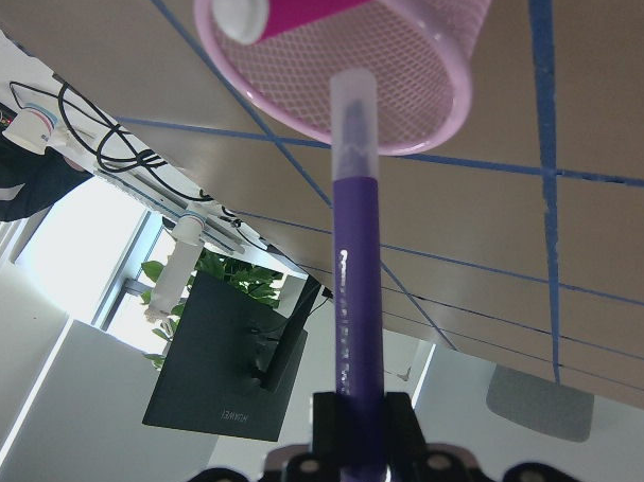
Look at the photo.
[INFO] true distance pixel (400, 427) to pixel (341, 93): 10.3 cm
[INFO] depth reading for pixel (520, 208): 40.5 cm
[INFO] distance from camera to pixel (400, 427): 13.2 cm
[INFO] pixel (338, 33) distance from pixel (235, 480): 17.0 cm
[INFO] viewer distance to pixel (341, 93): 16.0 cm
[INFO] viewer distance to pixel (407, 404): 14.3 cm
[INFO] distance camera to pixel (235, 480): 10.5 cm
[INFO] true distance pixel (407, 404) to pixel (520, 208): 30.5 cm
